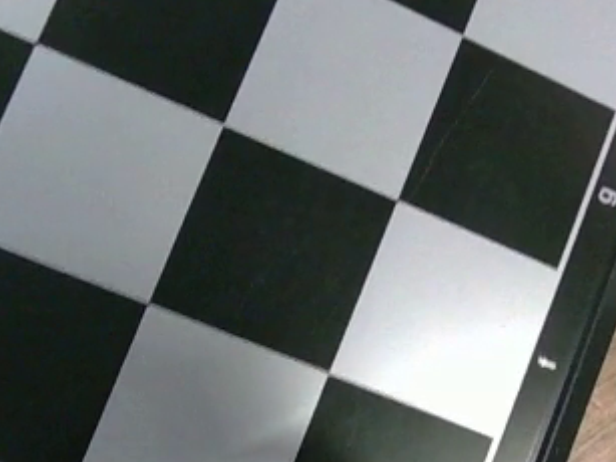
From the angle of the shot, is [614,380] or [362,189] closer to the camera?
[362,189]

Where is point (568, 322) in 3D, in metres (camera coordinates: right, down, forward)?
(0.047, 0.016, 0.137)

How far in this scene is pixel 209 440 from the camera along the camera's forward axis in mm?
129

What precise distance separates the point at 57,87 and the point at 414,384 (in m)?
0.076

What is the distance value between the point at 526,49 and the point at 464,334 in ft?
0.171

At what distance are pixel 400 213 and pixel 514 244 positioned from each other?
21 millimetres

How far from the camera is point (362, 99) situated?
0.444 ft

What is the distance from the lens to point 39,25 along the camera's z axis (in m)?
0.130

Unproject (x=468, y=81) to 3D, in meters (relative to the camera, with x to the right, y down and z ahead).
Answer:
(0.028, -0.026, 0.138)

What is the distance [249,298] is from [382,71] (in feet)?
0.147

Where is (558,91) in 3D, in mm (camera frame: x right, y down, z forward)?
(45, -25, 139)

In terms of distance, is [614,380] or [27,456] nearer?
[27,456]

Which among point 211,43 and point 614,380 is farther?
point 614,380

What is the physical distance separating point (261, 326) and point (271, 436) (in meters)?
0.018

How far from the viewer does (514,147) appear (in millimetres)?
138

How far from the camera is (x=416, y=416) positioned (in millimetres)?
133

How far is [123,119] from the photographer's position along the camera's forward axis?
131 mm

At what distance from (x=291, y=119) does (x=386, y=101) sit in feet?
0.054

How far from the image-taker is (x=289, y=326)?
131 mm

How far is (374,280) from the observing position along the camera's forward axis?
0.134 meters

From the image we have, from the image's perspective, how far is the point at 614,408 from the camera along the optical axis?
0.155 meters
